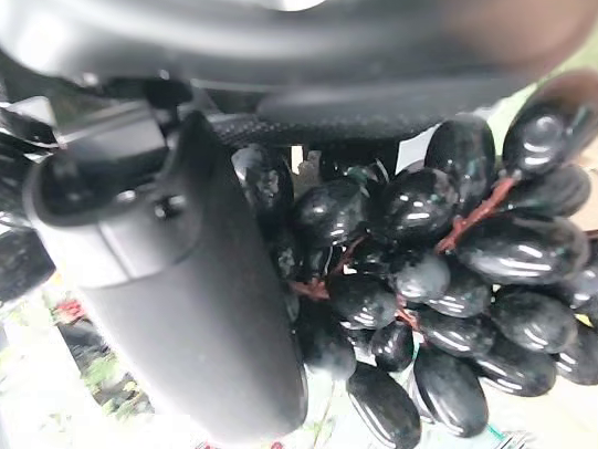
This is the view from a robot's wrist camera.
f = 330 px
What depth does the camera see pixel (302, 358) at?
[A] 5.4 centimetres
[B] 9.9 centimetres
[B]

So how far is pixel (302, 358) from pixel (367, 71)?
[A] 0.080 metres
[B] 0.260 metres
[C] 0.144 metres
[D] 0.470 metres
[A]

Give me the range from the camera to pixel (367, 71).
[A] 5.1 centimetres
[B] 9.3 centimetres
[A]

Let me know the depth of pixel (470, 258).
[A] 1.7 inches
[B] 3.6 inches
[B]

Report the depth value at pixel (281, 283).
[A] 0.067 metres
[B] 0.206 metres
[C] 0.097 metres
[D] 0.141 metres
[C]

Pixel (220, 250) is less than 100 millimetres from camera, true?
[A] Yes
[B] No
[A]

